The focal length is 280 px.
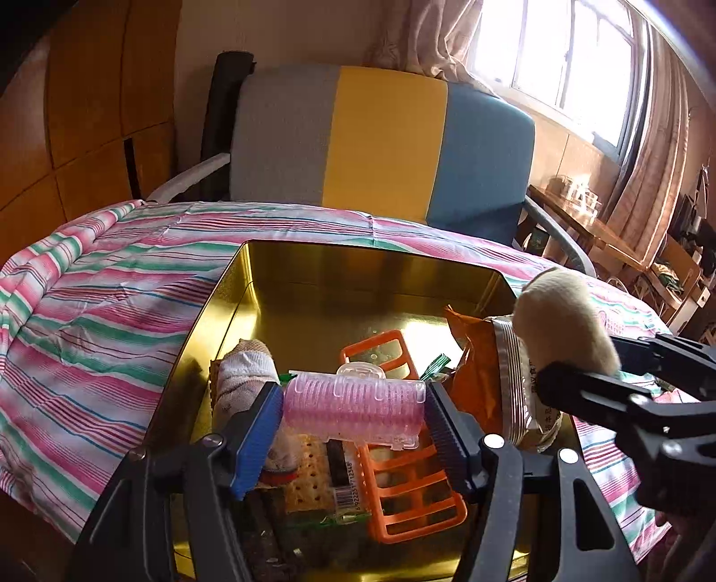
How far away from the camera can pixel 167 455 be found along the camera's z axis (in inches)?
2.56

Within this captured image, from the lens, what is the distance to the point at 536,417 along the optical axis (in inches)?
4.81

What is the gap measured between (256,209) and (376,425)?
16.59 inches

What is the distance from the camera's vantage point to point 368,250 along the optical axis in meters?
0.26

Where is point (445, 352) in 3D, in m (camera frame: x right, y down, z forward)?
(0.087, 0.036, 0.246)

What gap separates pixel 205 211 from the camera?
415 millimetres

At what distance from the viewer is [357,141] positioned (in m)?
0.79

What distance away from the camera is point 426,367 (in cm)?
23.0

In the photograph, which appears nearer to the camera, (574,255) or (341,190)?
(574,255)

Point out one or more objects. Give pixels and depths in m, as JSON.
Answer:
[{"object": "pink hair roller", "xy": [352, 408], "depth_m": 0.107}, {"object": "gold tin", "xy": [251, 269], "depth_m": 0.270}]

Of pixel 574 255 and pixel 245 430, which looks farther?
pixel 574 255

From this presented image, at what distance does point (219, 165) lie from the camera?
0.80m

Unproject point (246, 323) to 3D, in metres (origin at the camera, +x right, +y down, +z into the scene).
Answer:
(-0.098, 0.009, 0.244)

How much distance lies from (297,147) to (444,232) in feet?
2.22

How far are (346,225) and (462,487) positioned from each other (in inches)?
15.16

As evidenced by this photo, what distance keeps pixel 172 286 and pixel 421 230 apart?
366 millimetres

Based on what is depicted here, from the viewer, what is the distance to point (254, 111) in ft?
2.46
